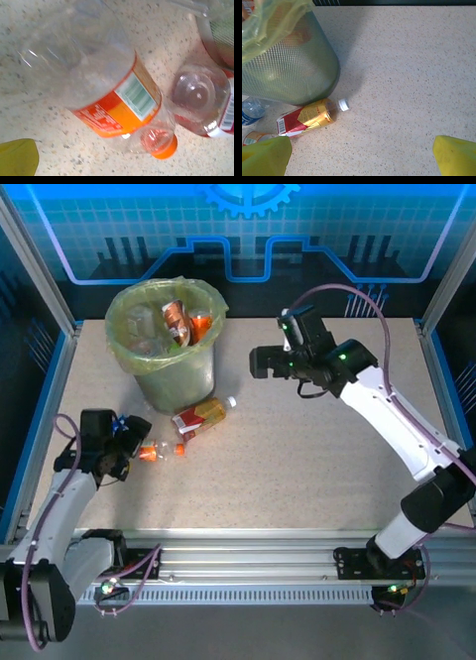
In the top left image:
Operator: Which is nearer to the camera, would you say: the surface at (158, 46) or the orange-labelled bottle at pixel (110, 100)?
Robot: Closer: the orange-labelled bottle at pixel (110, 100)
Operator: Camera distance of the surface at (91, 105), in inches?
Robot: Looks like 5 in.
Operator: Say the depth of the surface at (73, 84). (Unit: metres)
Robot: Looks like 0.12 m.
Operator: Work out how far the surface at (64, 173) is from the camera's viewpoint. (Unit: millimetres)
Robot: 188 mm, roughly.
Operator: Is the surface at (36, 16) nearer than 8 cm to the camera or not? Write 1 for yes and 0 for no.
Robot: 0
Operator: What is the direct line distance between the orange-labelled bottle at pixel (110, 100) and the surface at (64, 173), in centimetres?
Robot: 10 cm
